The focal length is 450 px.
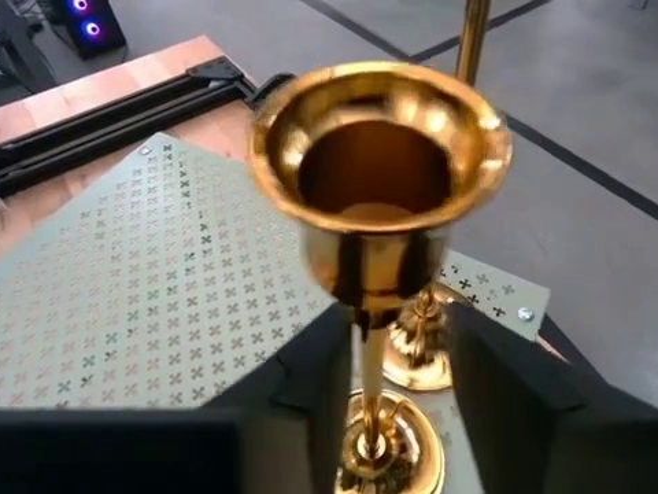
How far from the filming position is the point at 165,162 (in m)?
0.345

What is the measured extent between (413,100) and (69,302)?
260mm

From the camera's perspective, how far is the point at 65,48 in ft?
7.918

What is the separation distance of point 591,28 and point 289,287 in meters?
2.759

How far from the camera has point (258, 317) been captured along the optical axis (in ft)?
0.836

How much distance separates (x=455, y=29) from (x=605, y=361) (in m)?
1.897

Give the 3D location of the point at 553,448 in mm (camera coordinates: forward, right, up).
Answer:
(57, 30, -27)

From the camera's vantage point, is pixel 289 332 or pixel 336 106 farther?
pixel 289 332

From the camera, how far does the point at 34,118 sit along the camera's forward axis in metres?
0.626

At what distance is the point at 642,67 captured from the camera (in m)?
2.028

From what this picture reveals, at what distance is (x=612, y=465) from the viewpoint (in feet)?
0.148

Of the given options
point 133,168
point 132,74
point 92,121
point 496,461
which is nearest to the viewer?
point 496,461

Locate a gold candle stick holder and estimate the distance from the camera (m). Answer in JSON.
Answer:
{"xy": [372, 206], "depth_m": 0.090}

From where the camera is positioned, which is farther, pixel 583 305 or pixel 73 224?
pixel 583 305

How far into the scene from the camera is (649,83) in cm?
195.7

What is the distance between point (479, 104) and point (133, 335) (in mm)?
236

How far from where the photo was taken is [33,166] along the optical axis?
544 mm

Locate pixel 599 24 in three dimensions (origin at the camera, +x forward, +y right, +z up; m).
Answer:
(2.299, 1.474, 1.214)
